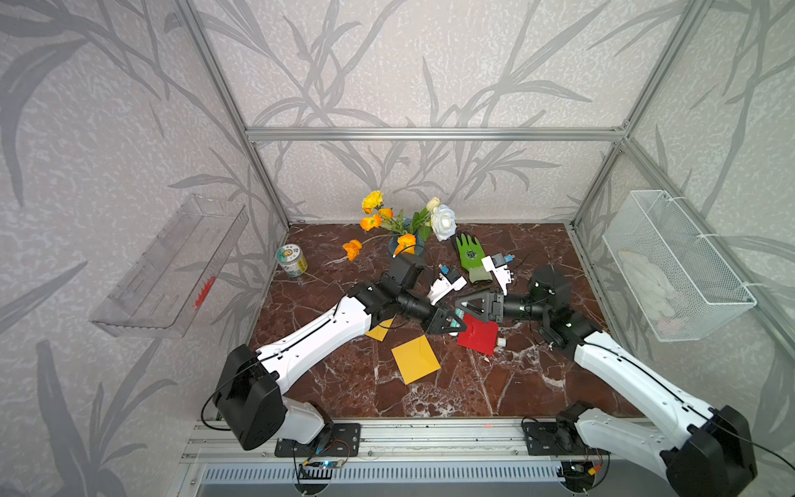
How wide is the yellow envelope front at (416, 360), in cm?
11.2
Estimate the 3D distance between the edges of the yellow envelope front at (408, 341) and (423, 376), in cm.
10.7
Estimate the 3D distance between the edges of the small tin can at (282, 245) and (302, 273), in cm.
11.9
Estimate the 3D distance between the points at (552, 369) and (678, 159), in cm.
65.2
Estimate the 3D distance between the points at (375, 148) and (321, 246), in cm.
41.9
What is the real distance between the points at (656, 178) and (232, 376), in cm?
106.2
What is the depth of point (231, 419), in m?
0.434
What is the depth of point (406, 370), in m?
0.863
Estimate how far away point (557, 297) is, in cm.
55.9
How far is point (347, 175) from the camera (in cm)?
110.6
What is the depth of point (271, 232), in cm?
117.5
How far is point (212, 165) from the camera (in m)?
0.851
